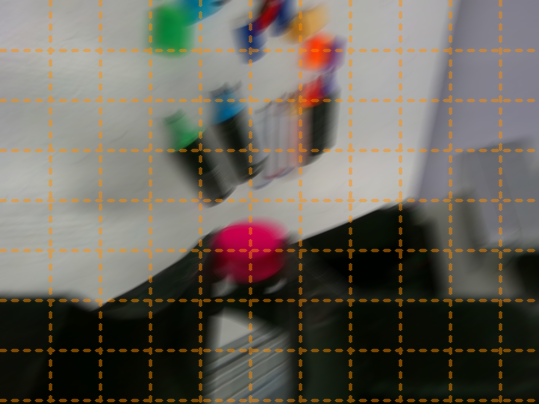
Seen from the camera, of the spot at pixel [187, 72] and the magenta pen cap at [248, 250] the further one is the spot at pixel [187, 72].
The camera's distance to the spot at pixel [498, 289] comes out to 13.3cm.
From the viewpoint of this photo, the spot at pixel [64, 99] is 22.2cm away.
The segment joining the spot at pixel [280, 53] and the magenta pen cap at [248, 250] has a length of 29.1cm.
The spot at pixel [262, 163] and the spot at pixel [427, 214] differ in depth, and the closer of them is the spot at pixel [427, 214].
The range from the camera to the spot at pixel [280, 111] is 36.7cm.
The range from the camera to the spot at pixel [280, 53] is 35.2cm.
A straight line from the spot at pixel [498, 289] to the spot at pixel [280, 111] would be 28.3cm long.
